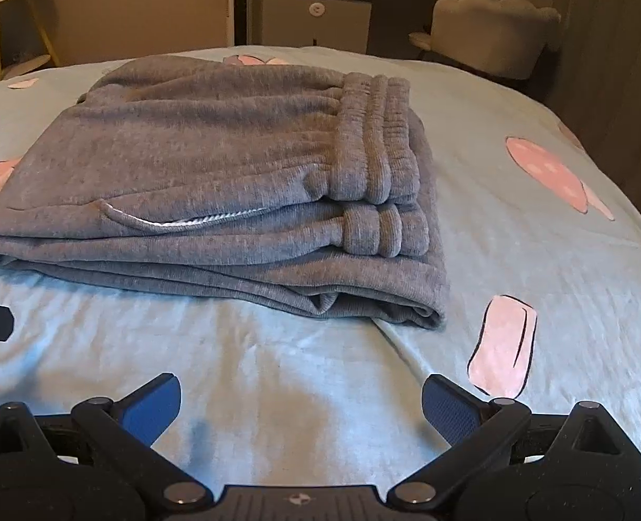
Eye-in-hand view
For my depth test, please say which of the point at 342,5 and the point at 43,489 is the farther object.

That's the point at 342,5.

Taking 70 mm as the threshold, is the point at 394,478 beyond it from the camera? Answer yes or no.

Yes

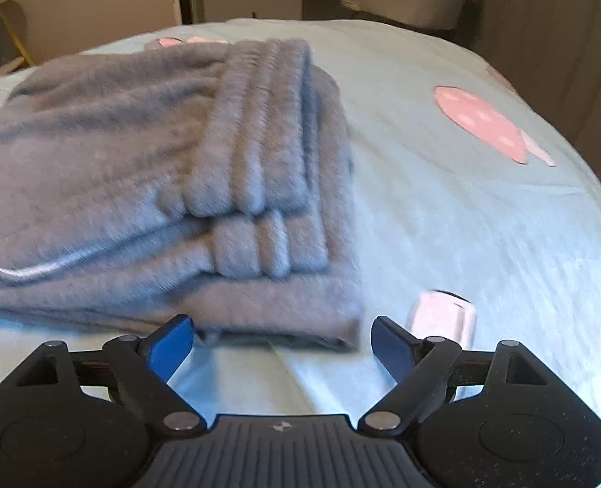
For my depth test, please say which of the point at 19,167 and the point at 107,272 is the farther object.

That's the point at 19,167.

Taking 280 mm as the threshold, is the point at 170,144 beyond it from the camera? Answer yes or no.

No

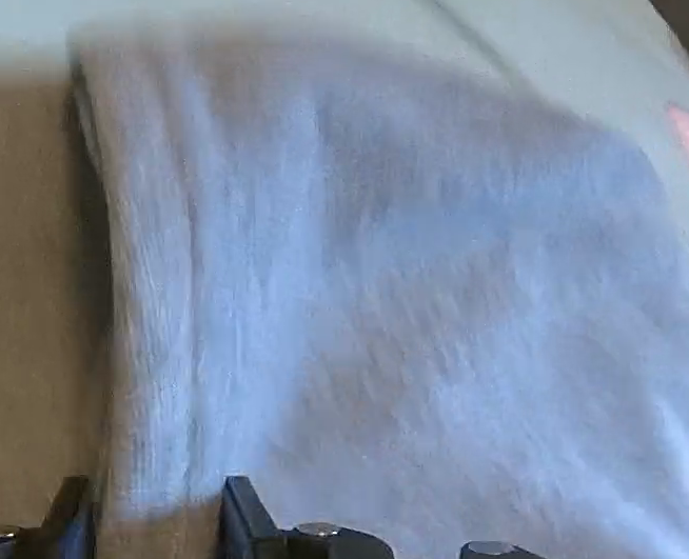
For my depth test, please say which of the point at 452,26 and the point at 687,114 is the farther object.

That's the point at 687,114.

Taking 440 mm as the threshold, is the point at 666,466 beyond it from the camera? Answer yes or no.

No

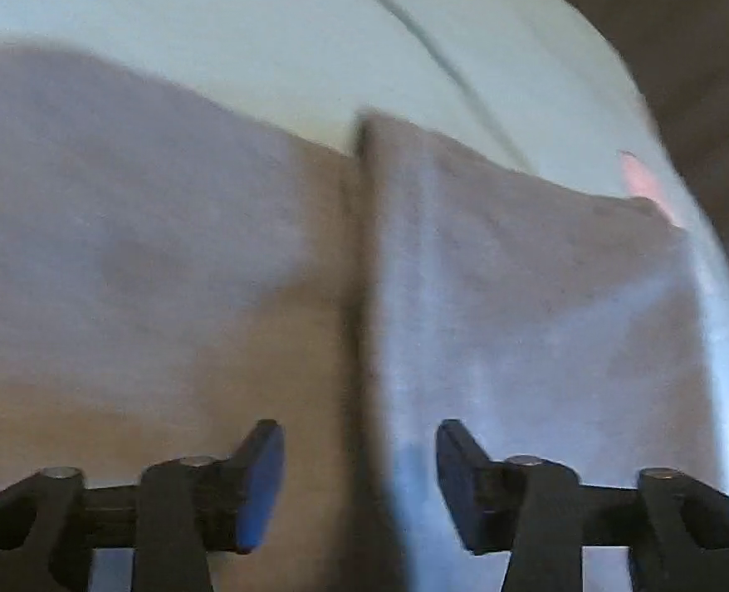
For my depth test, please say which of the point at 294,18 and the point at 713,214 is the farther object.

That's the point at 713,214.

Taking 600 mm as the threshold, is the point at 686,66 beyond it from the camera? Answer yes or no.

Yes

